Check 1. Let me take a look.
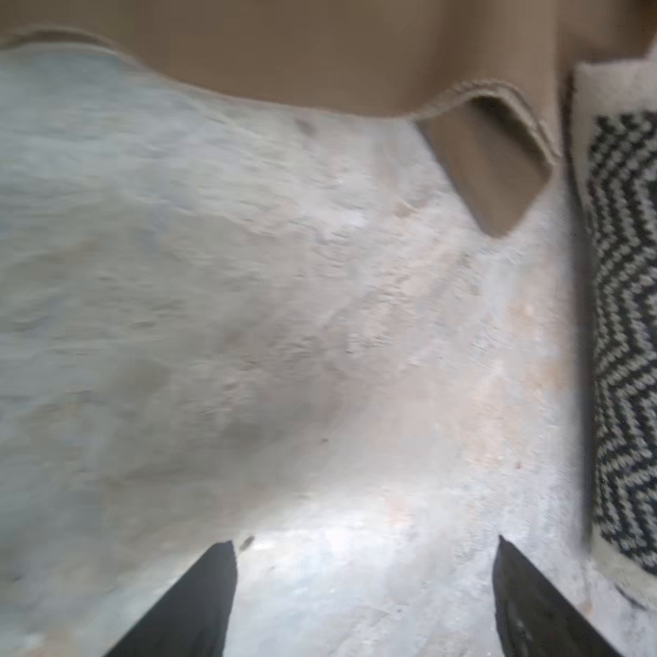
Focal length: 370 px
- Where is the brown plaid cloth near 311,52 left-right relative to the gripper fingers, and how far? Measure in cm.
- left: 2.0cm
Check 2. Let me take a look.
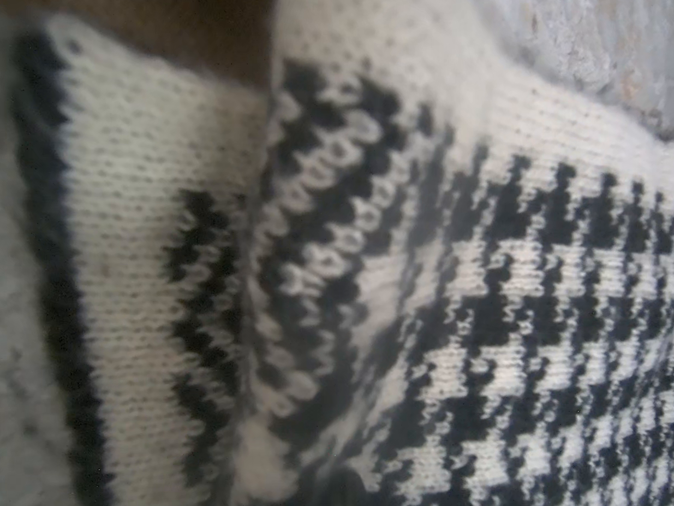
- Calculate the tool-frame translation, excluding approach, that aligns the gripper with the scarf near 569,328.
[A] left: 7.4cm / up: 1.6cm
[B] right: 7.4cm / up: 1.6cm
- [B]
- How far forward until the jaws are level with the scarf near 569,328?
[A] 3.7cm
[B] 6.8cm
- [A]
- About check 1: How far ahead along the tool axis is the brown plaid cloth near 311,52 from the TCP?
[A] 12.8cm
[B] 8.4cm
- [B]
